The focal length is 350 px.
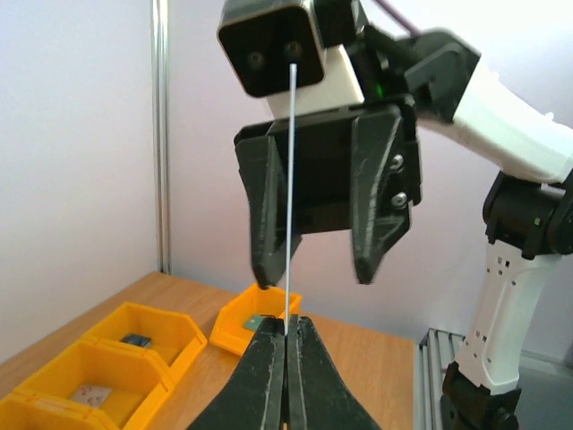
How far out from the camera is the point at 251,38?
14.9 cm

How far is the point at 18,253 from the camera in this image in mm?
614

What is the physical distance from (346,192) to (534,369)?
0.764 m

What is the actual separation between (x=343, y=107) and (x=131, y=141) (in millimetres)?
753

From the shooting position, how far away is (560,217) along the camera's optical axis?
353 millimetres

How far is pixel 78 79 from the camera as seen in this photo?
2.182ft

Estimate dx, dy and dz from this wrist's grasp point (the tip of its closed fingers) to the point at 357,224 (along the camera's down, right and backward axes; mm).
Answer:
(-29, 28, -39)

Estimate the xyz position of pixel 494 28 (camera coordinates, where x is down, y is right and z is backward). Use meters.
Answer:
(-0.330, 0.378, -0.622)

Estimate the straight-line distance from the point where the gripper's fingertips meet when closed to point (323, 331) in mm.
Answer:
731

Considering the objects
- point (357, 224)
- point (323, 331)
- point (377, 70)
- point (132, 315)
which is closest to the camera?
point (357, 224)

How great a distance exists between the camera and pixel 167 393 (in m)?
0.548

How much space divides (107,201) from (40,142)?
199mm

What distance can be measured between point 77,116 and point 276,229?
0.686 m

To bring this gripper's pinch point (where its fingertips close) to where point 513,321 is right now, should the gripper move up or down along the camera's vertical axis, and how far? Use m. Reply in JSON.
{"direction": "down", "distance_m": 0.096}

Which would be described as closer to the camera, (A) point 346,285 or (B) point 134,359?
(B) point 134,359

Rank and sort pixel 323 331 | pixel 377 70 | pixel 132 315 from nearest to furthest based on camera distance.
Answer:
1. pixel 377 70
2. pixel 132 315
3. pixel 323 331

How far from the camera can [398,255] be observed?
0.789 meters

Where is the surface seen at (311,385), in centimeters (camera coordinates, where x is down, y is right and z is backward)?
(2.9, 0.5, -5.9)

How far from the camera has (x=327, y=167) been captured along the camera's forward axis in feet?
0.635

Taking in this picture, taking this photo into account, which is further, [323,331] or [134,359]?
[323,331]

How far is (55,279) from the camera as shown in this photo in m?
0.693

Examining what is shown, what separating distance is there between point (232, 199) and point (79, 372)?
1.581 feet

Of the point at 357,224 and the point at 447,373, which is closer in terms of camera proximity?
the point at 357,224

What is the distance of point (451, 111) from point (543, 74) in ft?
1.645

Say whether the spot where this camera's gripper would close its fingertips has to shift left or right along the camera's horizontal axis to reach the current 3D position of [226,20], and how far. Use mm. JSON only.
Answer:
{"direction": "left", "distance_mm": 24}

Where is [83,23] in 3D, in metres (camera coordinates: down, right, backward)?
(-0.356, -0.377, -0.654)

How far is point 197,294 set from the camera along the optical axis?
889 millimetres
